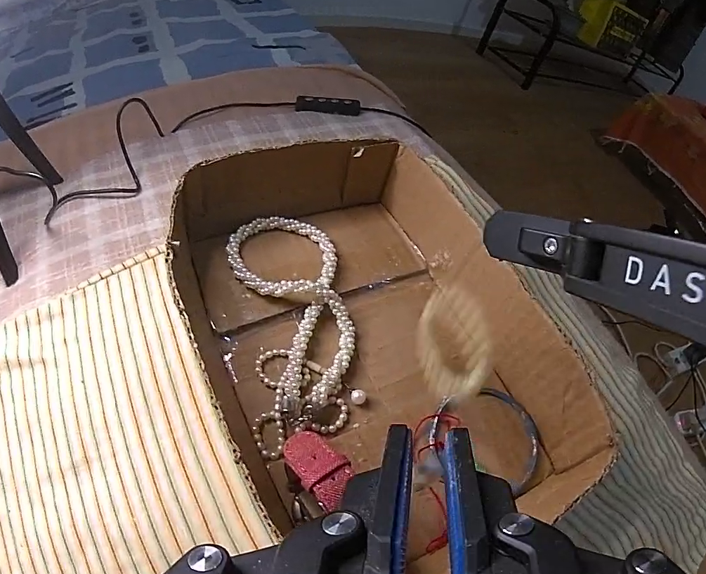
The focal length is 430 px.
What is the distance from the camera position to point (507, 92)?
4.749 ft

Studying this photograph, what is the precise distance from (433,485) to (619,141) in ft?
5.131

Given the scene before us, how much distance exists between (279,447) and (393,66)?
1461mm

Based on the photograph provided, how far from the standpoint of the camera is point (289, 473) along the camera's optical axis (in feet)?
0.596

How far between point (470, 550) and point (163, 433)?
194 millimetres

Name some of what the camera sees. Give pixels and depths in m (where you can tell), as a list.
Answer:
- cardboard box (572, 371): 0.214 m
- yellow striped cloth (38, 449)
- cream bead bracelet (454, 347)
- loose pearl (360, 397): 0.237 m
- metal bangle (523, 428)
- twisted pearl necklace (312, 308)

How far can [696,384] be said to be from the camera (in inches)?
28.08

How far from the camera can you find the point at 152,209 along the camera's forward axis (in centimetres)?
31.3

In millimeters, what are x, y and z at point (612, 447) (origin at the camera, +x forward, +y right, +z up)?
(183, 132, -82)

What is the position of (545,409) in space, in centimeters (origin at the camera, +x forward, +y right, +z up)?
(23.4, 11.4, -7.3)

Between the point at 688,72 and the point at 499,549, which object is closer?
the point at 499,549

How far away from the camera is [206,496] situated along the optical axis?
0.195 metres

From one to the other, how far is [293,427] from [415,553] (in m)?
0.092

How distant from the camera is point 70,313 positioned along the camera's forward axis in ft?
0.800

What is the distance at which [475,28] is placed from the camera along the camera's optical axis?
1825 millimetres

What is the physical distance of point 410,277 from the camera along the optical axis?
303mm

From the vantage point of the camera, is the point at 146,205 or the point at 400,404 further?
the point at 146,205

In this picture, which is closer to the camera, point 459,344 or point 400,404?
point 400,404
